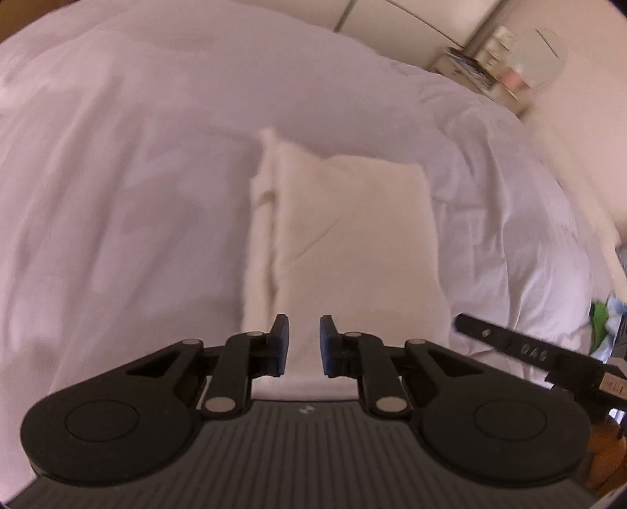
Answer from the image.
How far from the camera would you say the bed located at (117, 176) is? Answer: about 23.7 centimetres
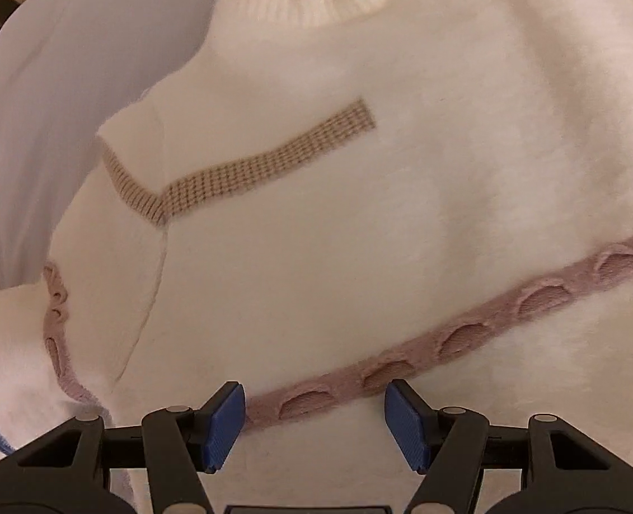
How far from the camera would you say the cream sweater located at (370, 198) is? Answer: about 14.5 centimetres
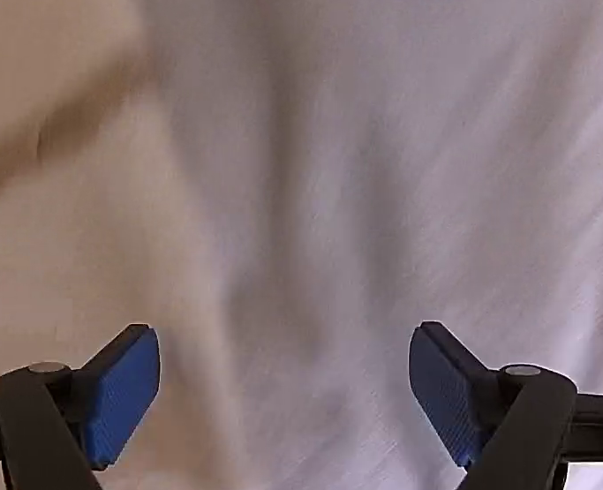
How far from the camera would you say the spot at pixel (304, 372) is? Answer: about 19.0 centimetres
